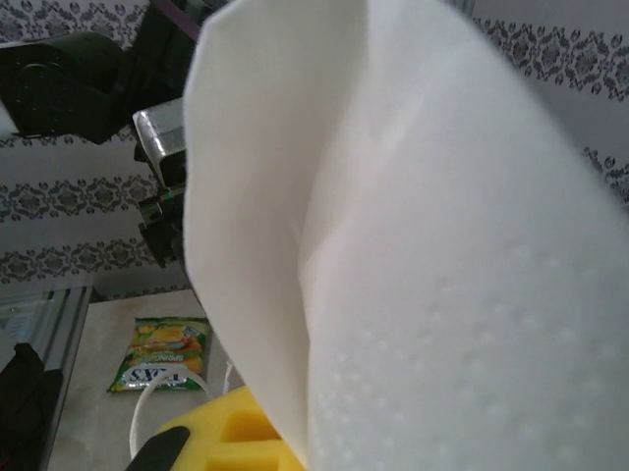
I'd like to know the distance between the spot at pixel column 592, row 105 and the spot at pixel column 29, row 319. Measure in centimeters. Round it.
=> roughly 98 centimeters
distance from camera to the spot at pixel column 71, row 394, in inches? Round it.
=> About 23 inches from the camera.
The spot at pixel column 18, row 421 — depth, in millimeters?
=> About 489 millimeters.
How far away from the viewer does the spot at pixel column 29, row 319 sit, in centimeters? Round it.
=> The depth is 71 centimeters.
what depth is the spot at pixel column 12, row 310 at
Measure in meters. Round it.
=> Depth: 0.72 meters.
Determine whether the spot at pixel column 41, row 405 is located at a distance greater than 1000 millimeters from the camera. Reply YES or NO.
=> NO
